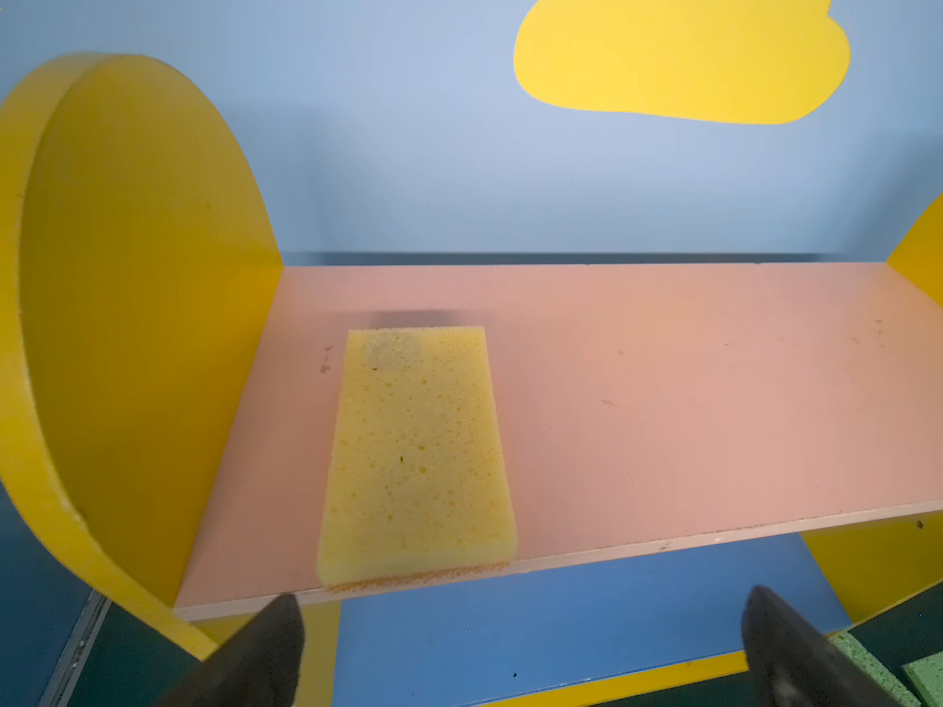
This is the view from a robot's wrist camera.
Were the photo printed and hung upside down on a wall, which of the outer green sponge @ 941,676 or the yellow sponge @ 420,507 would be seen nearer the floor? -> The yellow sponge
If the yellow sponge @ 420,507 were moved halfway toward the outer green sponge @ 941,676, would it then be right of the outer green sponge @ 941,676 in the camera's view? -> No
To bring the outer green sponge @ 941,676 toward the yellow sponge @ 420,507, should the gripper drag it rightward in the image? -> No
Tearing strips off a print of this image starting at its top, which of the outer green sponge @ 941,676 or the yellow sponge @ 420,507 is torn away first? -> The yellow sponge
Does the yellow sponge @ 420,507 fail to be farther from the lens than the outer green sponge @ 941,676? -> Yes
